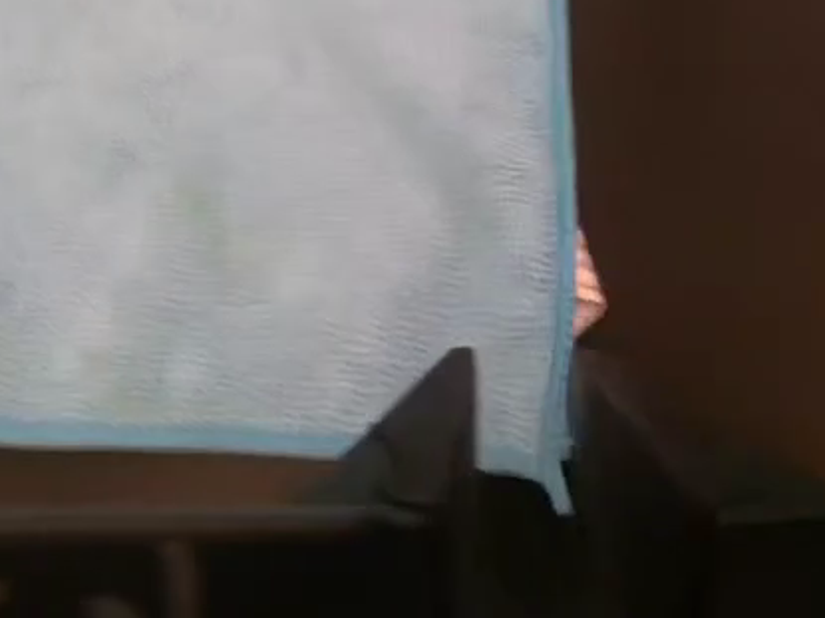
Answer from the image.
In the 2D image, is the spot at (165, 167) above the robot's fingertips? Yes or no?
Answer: yes
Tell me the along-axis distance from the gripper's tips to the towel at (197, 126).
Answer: 6.3 centimetres
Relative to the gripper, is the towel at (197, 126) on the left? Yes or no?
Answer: yes
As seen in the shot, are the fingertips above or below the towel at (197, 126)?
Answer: below
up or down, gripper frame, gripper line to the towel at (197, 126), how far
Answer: 3.4 centimetres up
